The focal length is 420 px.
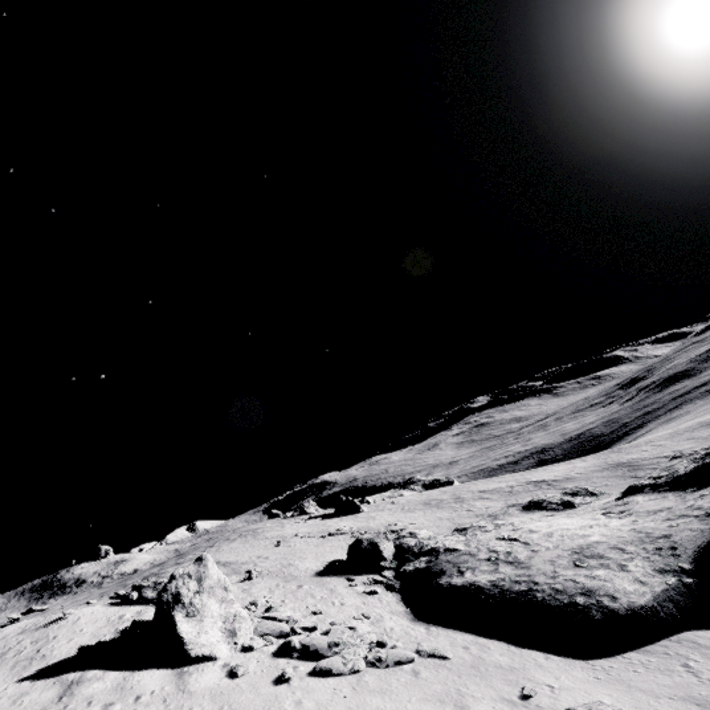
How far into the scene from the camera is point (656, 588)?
1619 centimetres

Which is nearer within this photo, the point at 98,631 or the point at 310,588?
the point at 98,631

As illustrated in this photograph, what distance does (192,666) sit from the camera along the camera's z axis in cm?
1444

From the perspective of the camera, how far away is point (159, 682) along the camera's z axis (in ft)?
44.3

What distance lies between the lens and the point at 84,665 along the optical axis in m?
14.6

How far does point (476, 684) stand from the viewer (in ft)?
42.6

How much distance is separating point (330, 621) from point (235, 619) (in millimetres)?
4195

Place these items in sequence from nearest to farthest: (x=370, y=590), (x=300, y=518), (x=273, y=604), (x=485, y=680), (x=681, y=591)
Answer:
(x=485, y=680)
(x=681, y=591)
(x=273, y=604)
(x=370, y=590)
(x=300, y=518)

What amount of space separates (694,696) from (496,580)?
842cm

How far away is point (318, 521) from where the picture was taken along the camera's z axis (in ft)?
188

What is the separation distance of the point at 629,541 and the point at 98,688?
2125cm

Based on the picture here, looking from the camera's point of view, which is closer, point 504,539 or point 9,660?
point 9,660

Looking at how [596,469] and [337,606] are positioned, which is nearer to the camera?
[337,606]

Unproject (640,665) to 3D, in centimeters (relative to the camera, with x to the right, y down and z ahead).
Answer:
(835, 914, 1326)

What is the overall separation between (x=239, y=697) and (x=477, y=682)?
22.6 feet

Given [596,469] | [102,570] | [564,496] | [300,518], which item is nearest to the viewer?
[564,496]

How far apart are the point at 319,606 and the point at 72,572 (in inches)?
3019

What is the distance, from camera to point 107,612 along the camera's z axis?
1938 centimetres

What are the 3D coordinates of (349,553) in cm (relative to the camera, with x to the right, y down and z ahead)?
(-46, 1329, 2916)

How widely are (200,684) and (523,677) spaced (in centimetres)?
967

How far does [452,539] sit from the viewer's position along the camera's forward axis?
29.6 m

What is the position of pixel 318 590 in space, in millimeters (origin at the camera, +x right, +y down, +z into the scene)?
(-2005, 12670, 23518)

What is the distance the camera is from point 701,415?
77.7 m
